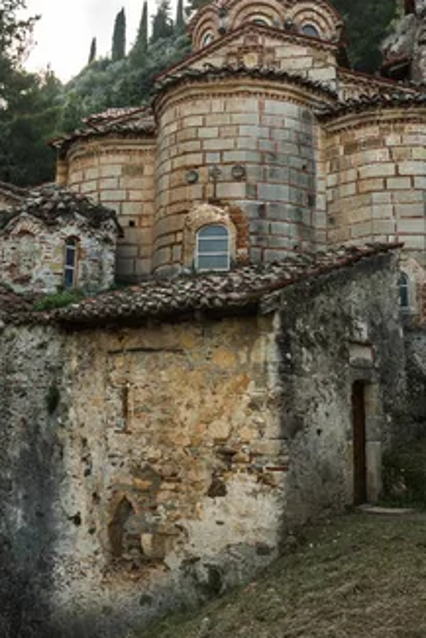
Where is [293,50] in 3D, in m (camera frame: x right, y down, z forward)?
(1.82, -6.06, 15.72)

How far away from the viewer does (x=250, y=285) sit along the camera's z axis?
8.88m

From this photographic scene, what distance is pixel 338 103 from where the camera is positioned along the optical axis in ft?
48.5

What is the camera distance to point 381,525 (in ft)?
28.4

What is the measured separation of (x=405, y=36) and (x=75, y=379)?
18.3 meters

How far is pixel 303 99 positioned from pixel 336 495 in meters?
8.49

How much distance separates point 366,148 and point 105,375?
7.62 m

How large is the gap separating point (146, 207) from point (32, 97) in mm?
13633

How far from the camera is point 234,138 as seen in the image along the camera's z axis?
1402 centimetres

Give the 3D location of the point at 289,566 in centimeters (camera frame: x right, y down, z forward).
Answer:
(80, 254, 793)

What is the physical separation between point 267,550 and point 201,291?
302 centimetres

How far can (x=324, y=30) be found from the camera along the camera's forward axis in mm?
18198

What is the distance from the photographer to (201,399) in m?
8.79

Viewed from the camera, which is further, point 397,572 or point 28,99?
point 28,99

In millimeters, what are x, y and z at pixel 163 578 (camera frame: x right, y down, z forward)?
(-563, 2955, 8852)

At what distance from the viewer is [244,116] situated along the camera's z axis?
46.1 feet

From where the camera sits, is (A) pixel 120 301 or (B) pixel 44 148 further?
(B) pixel 44 148

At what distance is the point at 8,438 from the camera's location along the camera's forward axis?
10.3 meters

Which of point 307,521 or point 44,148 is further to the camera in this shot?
point 44,148

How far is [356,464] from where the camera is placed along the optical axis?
10.1 meters

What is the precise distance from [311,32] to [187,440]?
43.3ft

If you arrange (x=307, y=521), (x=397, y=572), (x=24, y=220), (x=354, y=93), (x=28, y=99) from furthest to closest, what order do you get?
(x=28, y=99), (x=354, y=93), (x=24, y=220), (x=307, y=521), (x=397, y=572)

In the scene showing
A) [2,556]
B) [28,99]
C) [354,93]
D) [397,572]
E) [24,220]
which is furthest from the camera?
[28,99]
